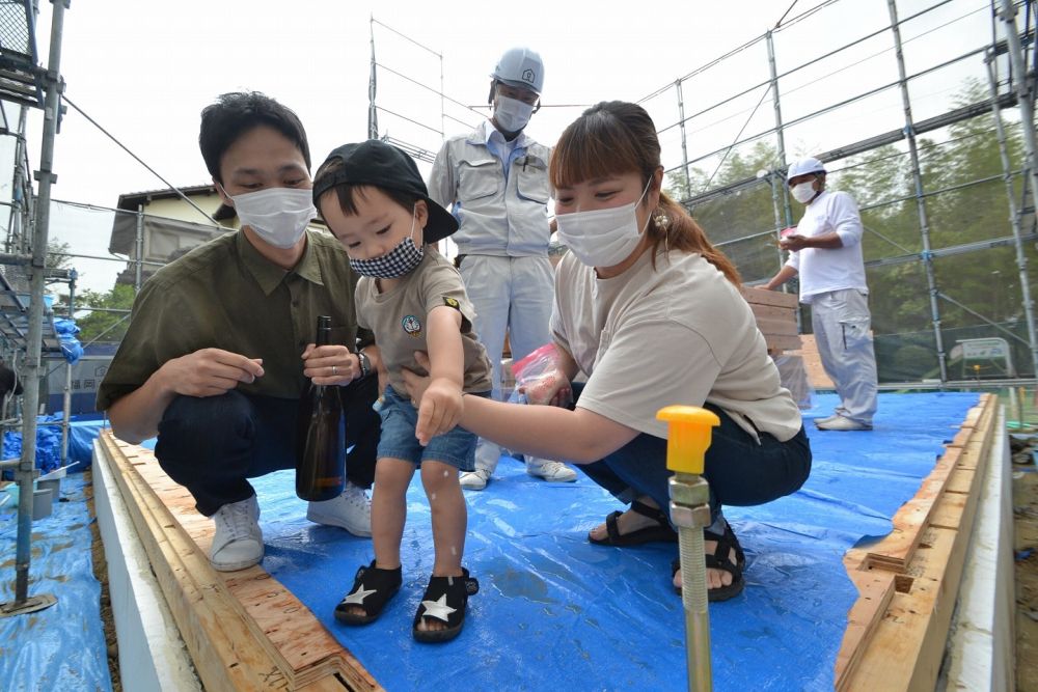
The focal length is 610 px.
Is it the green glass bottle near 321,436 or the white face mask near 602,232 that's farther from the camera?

I think the green glass bottle.

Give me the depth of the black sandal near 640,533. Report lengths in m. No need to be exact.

1.11 m.

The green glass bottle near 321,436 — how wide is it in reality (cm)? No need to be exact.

Maybe 8 cm.

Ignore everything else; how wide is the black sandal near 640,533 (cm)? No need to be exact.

Maybe 8 cm.

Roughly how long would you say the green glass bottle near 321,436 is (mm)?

Approximately 340 mm.

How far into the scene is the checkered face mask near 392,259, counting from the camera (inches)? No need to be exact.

I'd say 39 in.

